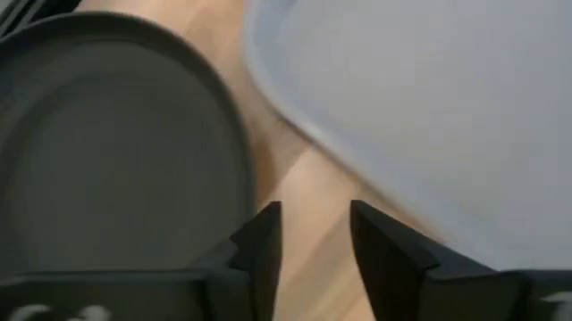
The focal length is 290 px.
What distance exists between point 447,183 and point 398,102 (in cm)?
5.9

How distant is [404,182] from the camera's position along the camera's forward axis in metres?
0.181

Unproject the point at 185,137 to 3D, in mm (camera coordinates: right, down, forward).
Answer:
(-74, -18, 206)

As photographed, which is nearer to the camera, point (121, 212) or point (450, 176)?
point (450, 176)

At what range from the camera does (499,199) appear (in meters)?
0.171

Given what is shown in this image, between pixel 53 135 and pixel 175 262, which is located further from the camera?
pixel 53 135

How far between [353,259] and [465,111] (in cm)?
11.6

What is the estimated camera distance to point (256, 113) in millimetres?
202

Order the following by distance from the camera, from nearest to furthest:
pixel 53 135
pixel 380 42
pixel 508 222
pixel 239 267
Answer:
1. pixel 239 267
2. pixel 508 222
3. pixel 380 42
4. pixel 53 135

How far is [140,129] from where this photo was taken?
0.214 metres

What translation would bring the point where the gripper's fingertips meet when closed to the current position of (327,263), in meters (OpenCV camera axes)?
(0.014, 0.044, 0.073)

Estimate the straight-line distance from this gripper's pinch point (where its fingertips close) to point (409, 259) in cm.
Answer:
4.9

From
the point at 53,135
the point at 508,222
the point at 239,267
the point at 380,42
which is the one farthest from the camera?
the point at 53,135

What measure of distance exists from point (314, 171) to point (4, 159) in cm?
24.7

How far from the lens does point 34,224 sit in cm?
21.9

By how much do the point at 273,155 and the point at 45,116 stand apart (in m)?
0.190

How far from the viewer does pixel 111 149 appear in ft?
0.708

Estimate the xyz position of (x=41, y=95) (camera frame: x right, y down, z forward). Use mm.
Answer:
(-199, -55, 231)

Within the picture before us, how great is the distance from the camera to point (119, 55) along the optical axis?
219 millimetres

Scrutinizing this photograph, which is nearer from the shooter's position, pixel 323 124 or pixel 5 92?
pixel 323 124

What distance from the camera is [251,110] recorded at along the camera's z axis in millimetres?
203

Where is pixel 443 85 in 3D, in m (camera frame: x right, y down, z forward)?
(0.099, -0.050, 0.184)

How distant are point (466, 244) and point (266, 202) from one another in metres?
0.125

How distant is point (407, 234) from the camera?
76mm

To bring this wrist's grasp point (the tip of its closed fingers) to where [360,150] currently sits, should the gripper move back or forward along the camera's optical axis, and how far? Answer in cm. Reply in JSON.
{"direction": "forward", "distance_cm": 7.8}

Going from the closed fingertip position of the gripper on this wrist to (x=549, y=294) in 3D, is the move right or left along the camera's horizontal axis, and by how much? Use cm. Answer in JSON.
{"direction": "right", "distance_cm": 2.2}

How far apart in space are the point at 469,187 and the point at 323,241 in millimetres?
95
